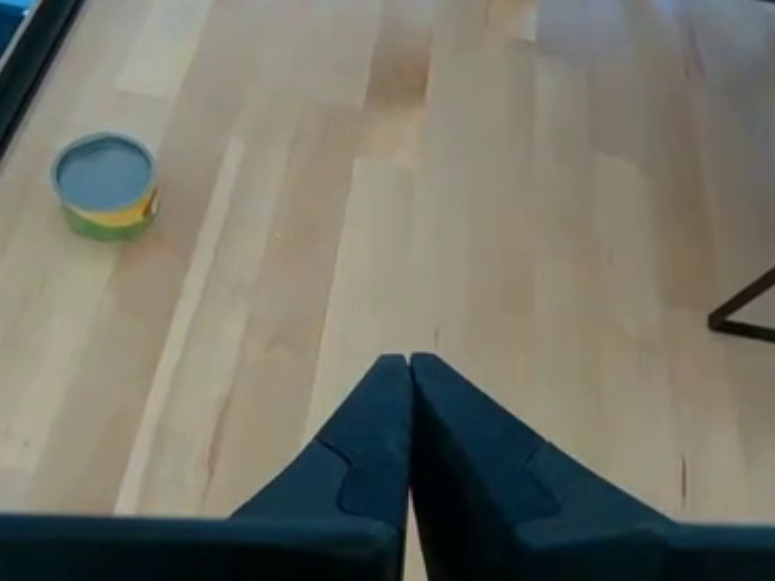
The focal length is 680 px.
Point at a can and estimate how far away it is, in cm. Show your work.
Location: (106, 163)
Edge pixels: (105, 133), (105, 238)
Size in pixels = 238 - 133 = 105 px
Physical size ≈ 7.1 cm
Distance = focal length · physical size / size in pixels = 680 · 7.1 / 105 = 46.0 cm
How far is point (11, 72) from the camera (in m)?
0.49
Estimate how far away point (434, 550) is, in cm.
8.4
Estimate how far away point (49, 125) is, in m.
0.49
